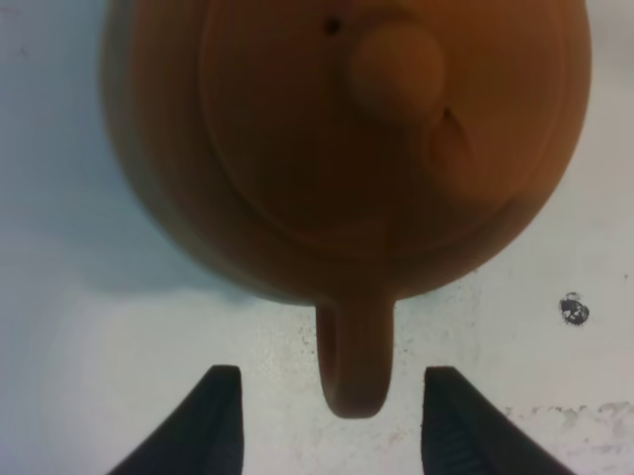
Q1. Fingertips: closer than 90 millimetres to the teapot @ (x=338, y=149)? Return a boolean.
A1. true

